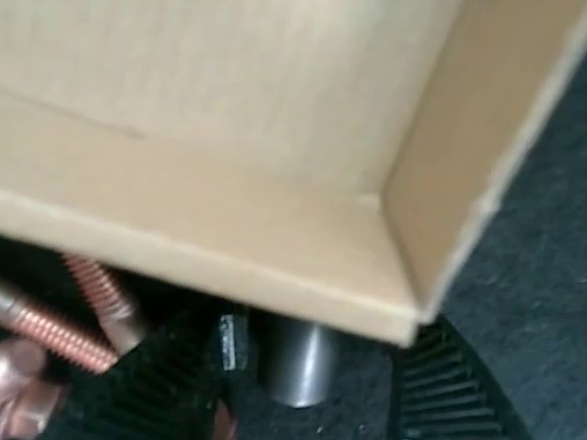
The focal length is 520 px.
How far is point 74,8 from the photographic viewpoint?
4.15 inches

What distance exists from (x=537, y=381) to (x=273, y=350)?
7.0 centimetres

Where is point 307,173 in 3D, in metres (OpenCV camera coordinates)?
(0.003, -0.010, 0.119)

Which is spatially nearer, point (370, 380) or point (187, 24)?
point (187, 24)

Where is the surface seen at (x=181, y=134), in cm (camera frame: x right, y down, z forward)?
(-2.5, -1.9, 11.5)

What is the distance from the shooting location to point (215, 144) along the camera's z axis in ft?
0.382

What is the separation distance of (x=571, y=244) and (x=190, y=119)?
9.1cm

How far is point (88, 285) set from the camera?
12.4 cm

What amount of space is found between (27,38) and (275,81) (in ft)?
0.173

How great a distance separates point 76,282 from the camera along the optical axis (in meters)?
0.127

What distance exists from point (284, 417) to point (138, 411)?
68mm

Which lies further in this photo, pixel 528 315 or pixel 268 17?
pixel 528 315

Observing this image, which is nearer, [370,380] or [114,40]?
[114,40]

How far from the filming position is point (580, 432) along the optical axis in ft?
0.485

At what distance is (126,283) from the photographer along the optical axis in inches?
5.10

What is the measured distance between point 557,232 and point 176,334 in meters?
0.088

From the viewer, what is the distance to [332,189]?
4.75 inches

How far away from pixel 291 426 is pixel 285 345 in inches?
1.34

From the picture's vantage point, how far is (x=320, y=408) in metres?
0.146

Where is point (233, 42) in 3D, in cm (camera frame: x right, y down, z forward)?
(-1.2, -3.7, 10.8)

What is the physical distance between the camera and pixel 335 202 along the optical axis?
11.8 cm
